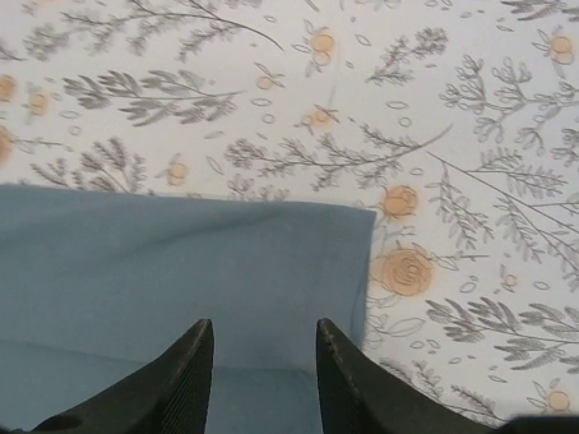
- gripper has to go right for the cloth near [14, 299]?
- no
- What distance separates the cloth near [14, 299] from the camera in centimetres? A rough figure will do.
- 29 centimetres
